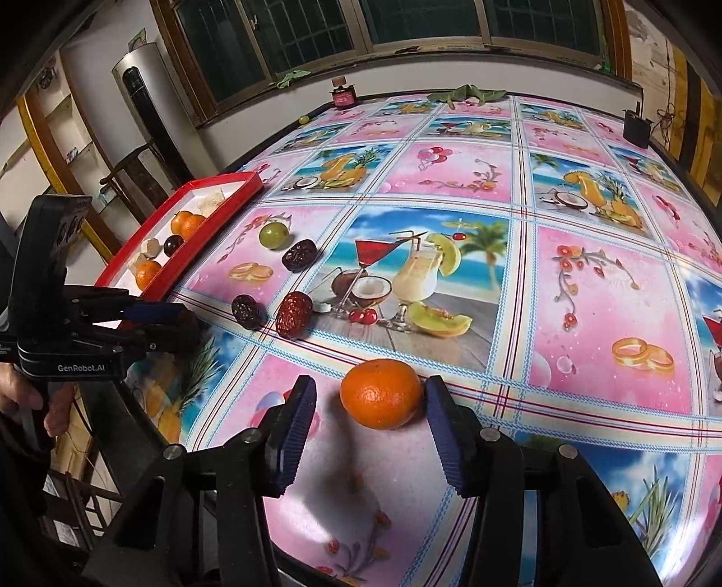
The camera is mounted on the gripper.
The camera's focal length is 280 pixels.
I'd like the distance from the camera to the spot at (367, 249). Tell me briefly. Roughly 20.0 cm from the viewpoint.
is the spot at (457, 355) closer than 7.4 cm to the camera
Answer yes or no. No
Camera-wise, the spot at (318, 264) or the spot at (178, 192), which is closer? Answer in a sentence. The spot at (318, 264) is nearer.
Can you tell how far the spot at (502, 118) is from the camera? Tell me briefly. 33.4 cm or so.
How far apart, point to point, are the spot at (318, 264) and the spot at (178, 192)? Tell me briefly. Looks like 38.3 cm.
